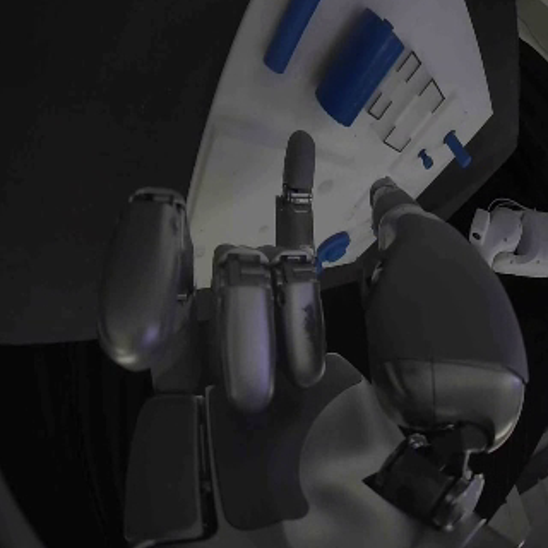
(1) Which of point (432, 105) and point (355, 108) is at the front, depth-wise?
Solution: point (355, 108)
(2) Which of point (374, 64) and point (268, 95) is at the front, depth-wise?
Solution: point (374, 64)
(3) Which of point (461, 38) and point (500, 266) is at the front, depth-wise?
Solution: point (461, 38)
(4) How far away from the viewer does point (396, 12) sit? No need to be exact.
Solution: 96 millimeters
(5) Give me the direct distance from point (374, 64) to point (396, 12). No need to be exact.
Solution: 47 millimeters
